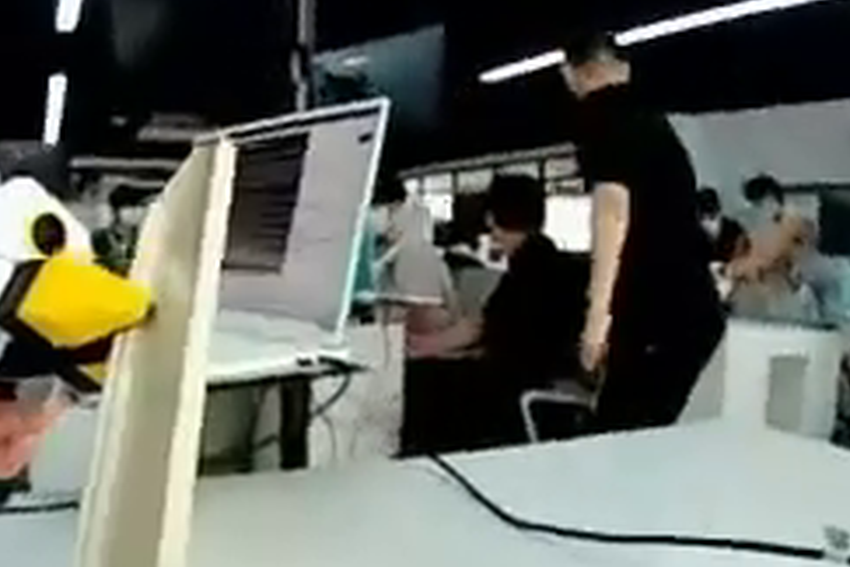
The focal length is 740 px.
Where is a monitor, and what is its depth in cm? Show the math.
Pixel: (306, 169)
Edge pixels: (267, 315), (307, 112)
Size in the image = √((307 − 267)² + (315 − 112)²) = 207 px
True size ≈ 22.0 cm
Depth = focal length × true size / size in the image = 740 × 22.0 / 207 = 78.6 cm
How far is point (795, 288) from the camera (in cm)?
330.7
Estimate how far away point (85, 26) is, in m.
4.32
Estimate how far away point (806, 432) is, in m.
3.18
